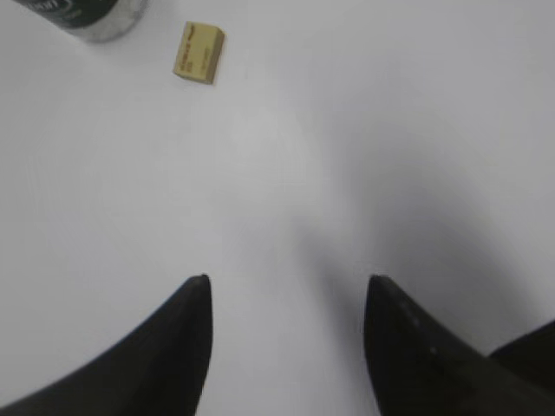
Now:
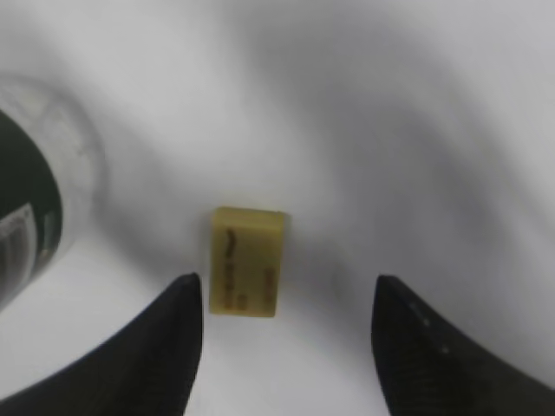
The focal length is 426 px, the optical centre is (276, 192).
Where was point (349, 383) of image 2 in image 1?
[243, 155]
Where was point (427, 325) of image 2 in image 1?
on the gripper
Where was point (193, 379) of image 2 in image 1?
on the gripper
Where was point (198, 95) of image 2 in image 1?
out of view
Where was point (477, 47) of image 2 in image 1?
out of view
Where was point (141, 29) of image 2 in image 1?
out of view
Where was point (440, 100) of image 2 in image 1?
out of view
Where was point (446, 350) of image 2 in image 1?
on the gripper
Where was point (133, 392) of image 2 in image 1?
on the gripper
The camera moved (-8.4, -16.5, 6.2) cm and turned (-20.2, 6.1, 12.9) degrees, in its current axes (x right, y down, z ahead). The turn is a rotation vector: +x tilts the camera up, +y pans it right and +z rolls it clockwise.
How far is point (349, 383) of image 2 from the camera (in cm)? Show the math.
Same point in image 1: (243, 155)
Lens distortion: small
With the camera's turn undone = (243, 155) rotated by (20.2, -6.1, -12.9) degrees = (165, 6)
Shift in y = 6 − 383 = -377 px
Pixels from centre = 6 − 192 = -186 px
Depth = (focal length × move down − pixels from centre × move ahead) ÷ shift = (426 × (-16.5) − (-186) × 6.2) ÷ (-377) = (-7029 − (-1153.2)) ÷ (-377) = -5875.8 ÷ (-377) = 15.6 cm
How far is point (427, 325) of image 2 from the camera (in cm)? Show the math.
Same point in image 1: it moves with the camera, so can't triangulate
Estimated depth ≈ 8.9 cm
